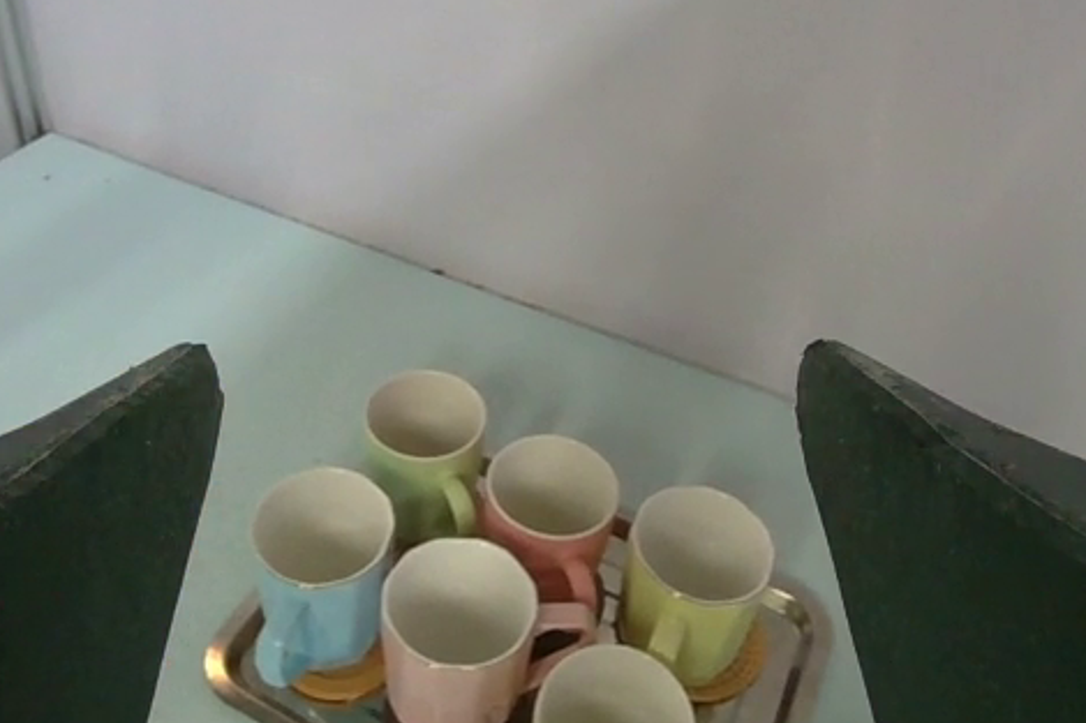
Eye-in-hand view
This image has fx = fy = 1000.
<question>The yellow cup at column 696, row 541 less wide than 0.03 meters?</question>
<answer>No</answer>
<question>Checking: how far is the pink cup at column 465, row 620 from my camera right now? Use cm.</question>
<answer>56.2 centimeters</answer>
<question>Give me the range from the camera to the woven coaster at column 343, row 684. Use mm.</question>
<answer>595 millimeters</answer>
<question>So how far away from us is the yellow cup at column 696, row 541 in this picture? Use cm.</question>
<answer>60.2 centimeters</answer>
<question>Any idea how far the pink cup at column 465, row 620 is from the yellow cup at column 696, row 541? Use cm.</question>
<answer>14.7 centimeters</answer>
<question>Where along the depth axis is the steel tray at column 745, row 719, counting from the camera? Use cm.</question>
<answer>61.6 centimeters</answer>
